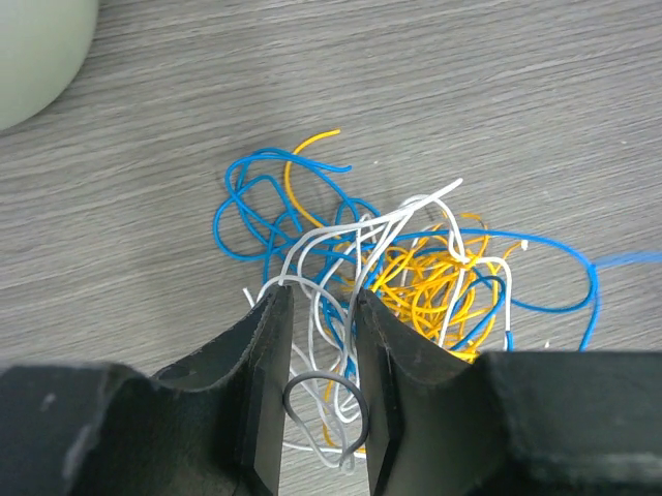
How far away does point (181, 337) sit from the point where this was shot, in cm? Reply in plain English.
Point (181, 337) appears at a camera distance of 19.5cm.
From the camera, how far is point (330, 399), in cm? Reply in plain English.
From the lens, point (330, 399) is about 20.4cm away.
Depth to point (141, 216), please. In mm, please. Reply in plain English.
The z-distance from the camera to point (141, 216) is 185mm.
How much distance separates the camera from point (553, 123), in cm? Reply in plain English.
Measured from the camera, point (553, 123) is 21.7cm away.
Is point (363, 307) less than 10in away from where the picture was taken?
yep
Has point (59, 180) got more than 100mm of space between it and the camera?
yep
